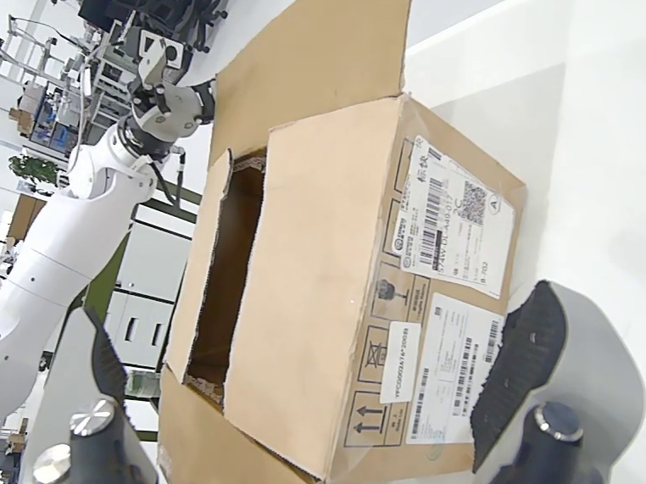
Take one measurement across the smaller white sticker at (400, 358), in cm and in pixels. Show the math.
Physical size ≈ 4.9 cm
Opposite edges: (396, 402), (405, 322)
Apparent size = √((405 − 396)² + (402 − 322)²) = 81 px
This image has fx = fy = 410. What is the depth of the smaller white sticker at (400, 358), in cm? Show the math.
Depth = focal length × physical size / apparent size = 410 × 4.9 / 81 = 24.8 cm
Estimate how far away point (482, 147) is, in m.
0.372
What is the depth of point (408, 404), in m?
0.252
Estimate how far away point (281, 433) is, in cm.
25.4
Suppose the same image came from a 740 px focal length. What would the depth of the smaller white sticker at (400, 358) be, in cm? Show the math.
Depth = focal length × physical size / apparent size = 740 × 4.9 / 81 = 44.8 cm
